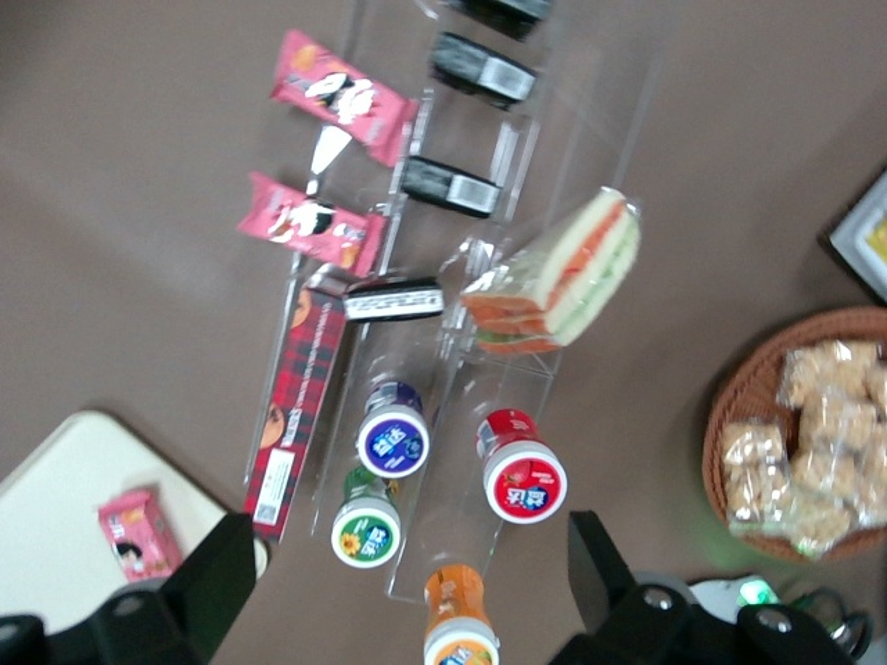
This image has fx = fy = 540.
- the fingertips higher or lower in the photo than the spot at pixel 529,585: higher
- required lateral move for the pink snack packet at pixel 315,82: left
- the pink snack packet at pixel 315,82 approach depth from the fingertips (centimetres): 31.4
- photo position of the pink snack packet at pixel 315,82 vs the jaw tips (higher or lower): higher
